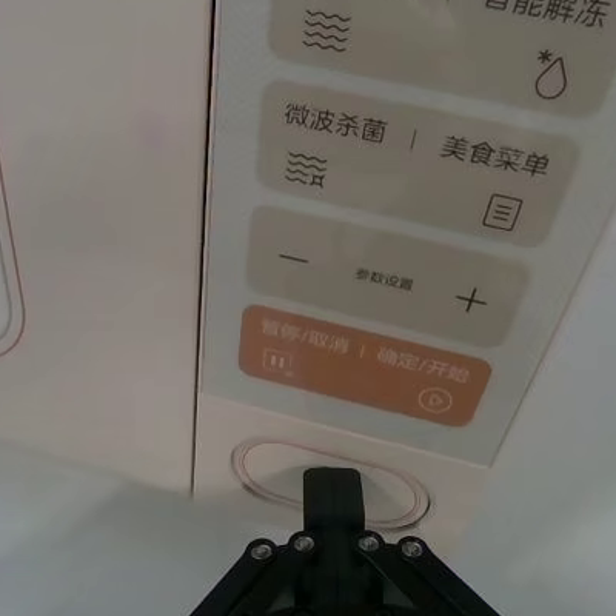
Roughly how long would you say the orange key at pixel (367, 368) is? 2in
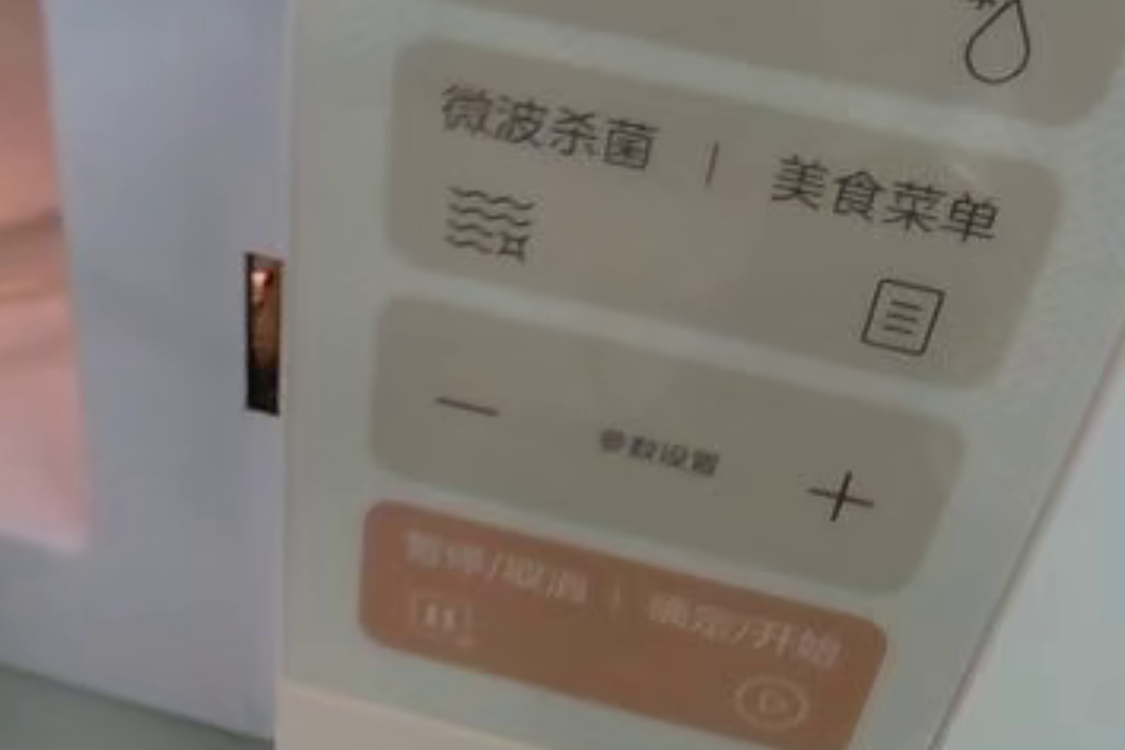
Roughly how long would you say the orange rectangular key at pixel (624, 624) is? 2in
